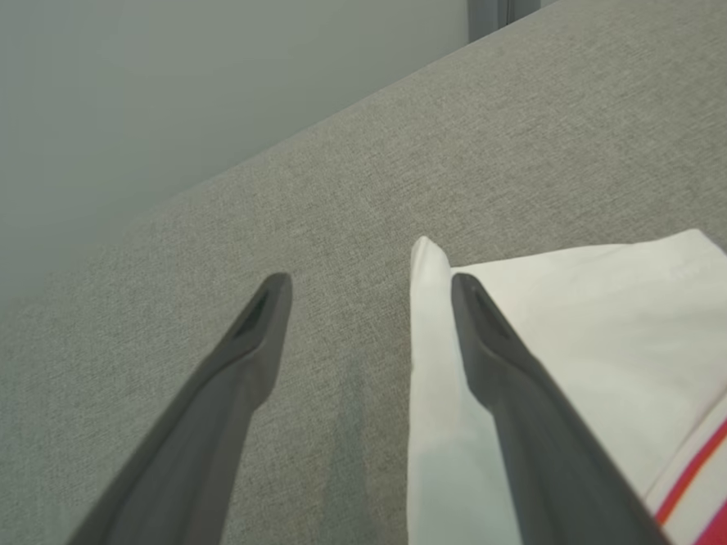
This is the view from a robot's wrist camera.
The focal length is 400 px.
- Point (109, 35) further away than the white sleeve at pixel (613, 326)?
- yes
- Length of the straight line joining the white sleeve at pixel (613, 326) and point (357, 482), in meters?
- 0.113 meters
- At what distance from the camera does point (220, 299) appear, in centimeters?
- 20.9 centimeters
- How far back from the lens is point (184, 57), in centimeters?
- 43.4 centimeters
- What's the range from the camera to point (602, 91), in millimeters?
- 208 millimeters
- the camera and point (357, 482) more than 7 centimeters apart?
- yes
